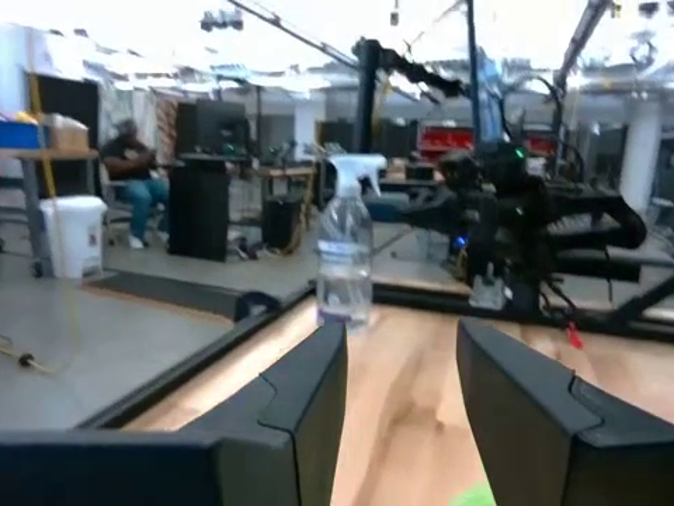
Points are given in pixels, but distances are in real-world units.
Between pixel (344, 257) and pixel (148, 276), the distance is 360.1 cm.
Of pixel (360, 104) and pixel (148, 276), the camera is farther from pixel (148, 276).
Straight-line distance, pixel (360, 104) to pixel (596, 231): 67.2 cm.
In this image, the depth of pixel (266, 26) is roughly 521.4 cm.
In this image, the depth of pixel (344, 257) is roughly 65.2 cm.
